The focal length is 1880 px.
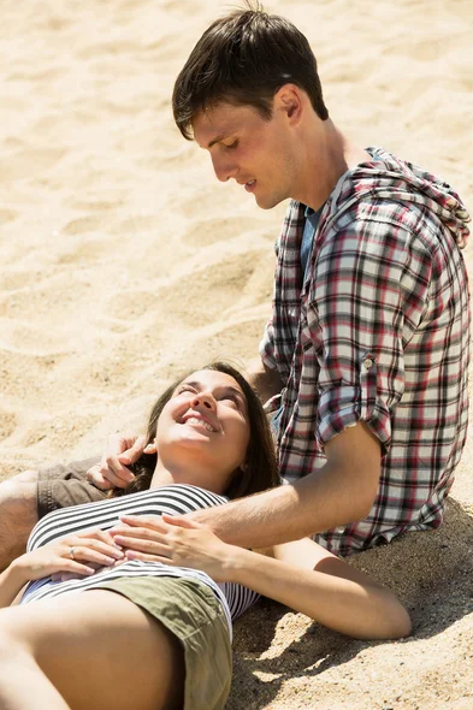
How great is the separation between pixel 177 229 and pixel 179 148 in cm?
148

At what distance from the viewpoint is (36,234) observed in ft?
30.5

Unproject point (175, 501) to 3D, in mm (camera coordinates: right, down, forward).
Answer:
(-157, 373, 4787)

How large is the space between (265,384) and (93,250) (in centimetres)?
307

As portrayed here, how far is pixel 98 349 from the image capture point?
304 inches

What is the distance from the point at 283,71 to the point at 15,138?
6229 millimetres

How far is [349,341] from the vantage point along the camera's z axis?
4532 mm

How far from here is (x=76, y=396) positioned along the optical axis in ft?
23.9

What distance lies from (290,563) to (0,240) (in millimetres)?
4855

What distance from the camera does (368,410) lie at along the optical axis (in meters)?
4.46

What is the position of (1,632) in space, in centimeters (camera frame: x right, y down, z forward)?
(-45, 53, 359)

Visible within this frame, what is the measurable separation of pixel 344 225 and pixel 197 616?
113cm

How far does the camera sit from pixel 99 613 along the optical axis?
3.82 meters

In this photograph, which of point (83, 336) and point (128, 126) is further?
point (128, 126)

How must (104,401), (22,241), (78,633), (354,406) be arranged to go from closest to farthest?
(78,633), (354,406), (104,401), (22,241)

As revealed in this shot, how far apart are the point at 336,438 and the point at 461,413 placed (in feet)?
2.64

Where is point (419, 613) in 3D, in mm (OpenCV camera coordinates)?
(467, 659, 4790)

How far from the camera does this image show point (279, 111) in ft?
16.2

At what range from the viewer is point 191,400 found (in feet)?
17.4

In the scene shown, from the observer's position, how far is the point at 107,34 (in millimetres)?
12912

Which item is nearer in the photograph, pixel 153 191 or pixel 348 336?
pixel 348 336

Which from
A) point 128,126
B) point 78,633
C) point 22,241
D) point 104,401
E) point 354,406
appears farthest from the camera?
point 128,126

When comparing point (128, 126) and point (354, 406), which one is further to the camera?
point (128, 126)
